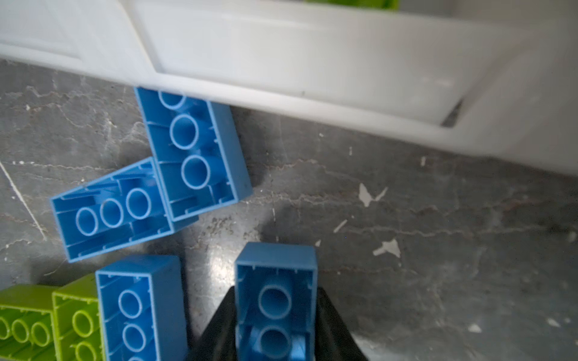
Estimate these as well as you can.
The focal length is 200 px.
how far the point at (298, 164) from the point at (307, 298)
In inches, please.
2.1 in

Estimate how far from the lens the point at (307, 298) is. In inches, please.
3.2 in.

How far does the point at (360, 287) sit from the point at (209, 200), in inches?
It comes to 3.1 in.

Tell me the distance between the camera and the point at (298, 164). In inches, please.
It's about 3.8 in away.

In the actual world, the point at (340, 177) is how far from the point at (228, 208), in inches?
2.2 in or so.

Find the depth of the point at (228, 208). In inches, please.
4.1 in.

What's the z-distance of the point at (317, 297) from the camera, in inches?
Looks like 3.2 in.

